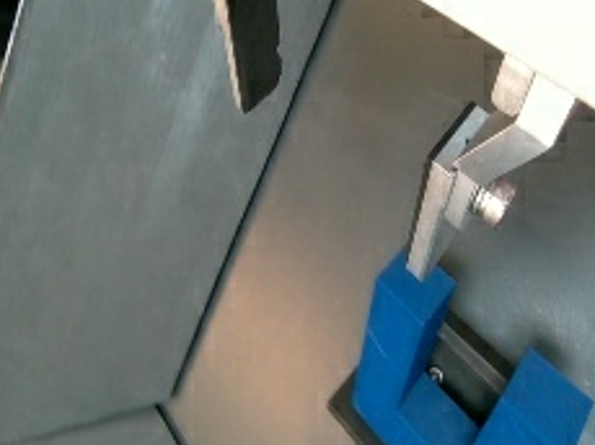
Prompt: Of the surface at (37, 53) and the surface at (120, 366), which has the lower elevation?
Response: It's the surface at (120, 366).

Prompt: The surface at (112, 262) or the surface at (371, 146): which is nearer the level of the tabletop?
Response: The surface at (371, 146) is lower.

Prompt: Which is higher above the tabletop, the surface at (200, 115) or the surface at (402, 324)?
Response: The surface at (402, 324) is higher.

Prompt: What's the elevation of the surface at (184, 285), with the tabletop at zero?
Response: It's 2.4 cm up.

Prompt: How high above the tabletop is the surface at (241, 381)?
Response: It's 0.0 cm up.

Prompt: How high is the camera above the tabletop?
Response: The camera is at 28.9 cm.

